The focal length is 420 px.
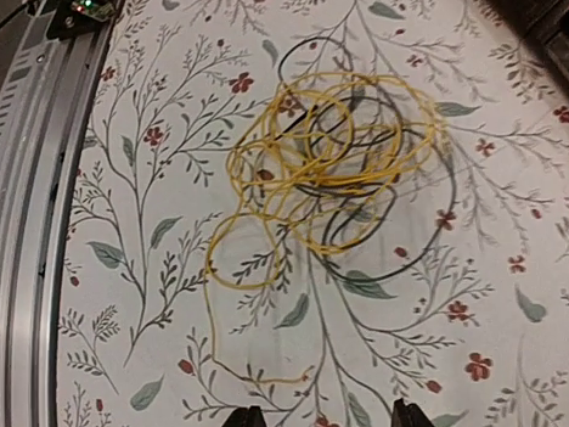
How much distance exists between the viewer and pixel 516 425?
0.195 metres

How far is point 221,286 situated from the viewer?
25.2 centimetres

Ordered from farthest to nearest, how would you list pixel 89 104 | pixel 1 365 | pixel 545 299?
pixel 89 104, pixel 1 365, pixel 545 299

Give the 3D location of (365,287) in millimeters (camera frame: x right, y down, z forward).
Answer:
(47, 44, 239)

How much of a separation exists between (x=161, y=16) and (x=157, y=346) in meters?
0.288

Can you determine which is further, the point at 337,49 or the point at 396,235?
the point at 337,49

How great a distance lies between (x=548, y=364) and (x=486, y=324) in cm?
5.0

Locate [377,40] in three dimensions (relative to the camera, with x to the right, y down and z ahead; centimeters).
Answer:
(7.2, -13.6, 30.2)

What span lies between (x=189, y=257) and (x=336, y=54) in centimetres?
18.5

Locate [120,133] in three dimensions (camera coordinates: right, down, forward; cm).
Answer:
(-12.9, -6.2, 30.6)

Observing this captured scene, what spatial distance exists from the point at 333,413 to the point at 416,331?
0.220ft

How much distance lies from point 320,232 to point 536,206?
0.146m

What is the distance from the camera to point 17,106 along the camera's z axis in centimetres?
33.9

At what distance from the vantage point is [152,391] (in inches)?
9.25

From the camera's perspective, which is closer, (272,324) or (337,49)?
(272,324)

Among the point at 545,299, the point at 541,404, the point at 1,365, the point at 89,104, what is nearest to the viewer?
the point at 541,404

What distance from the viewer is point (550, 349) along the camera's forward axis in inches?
8.13

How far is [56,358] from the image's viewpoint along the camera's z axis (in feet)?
0.827

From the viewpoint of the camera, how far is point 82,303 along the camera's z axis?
0.262 metres

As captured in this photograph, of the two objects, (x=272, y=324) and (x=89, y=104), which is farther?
(x=89, y=104)

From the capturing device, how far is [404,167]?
26.2cm

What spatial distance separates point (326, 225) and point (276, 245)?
0.033 metres

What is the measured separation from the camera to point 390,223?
0.250m
